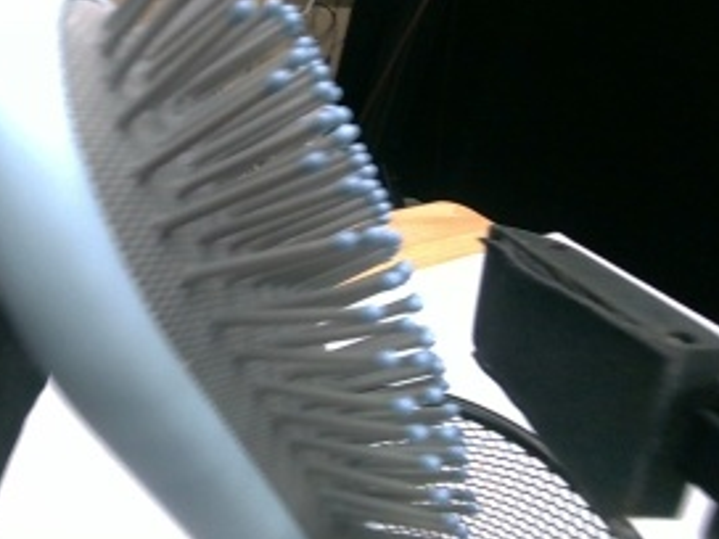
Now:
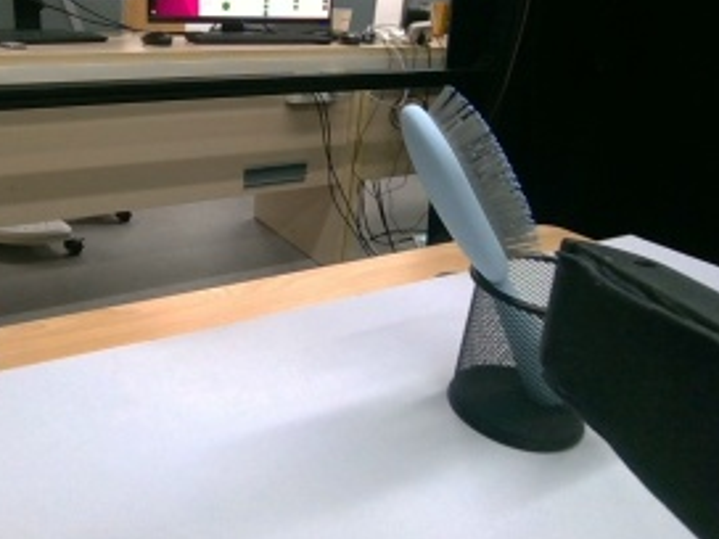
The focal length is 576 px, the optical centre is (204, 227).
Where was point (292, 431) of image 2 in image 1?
out of view
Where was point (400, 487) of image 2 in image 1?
out of view
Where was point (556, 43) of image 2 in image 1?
out of view
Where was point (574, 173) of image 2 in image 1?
[482, 114]
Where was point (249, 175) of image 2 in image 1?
hidden
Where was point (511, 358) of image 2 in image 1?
out of view
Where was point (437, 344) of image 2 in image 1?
hidden
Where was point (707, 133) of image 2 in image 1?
[627, 85]
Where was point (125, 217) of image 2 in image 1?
out of view
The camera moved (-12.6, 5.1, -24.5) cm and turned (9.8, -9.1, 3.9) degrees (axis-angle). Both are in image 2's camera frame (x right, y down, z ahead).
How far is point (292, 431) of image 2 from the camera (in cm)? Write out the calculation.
Match in image 1: out of view, so can't triangulate
Depth by eye ≈ 36.4 cm
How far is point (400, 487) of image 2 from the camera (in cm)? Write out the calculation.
Match in image 1: out of view, so can't triangulate
Depth by eye ≈ 32.3 cm
